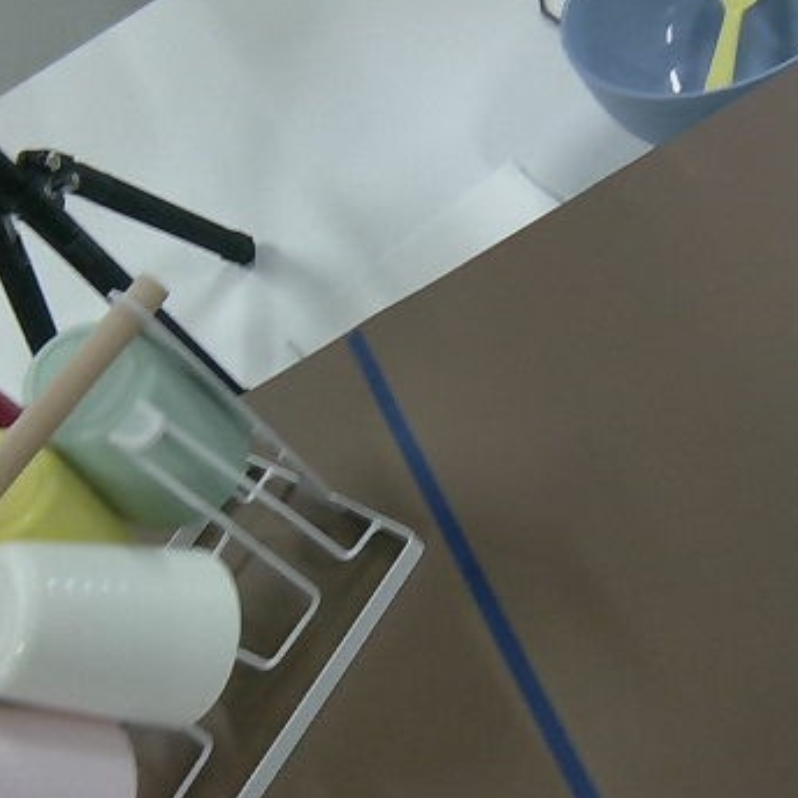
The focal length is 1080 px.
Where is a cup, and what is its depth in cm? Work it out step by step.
Location: (126, 632)
Endpoints: (90, 712), (101, 546)
Size in pixels = √((101 − 90)² + (712 − 546)²) = 166 px
True size ≈ 5.5 cm
Distance from the camera = focal length × true size / size in pixels = 1080 × 5.5 / 166 = 35.8 cm
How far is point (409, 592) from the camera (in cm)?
46.3
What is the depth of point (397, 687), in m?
0.451
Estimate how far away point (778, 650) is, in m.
0.414
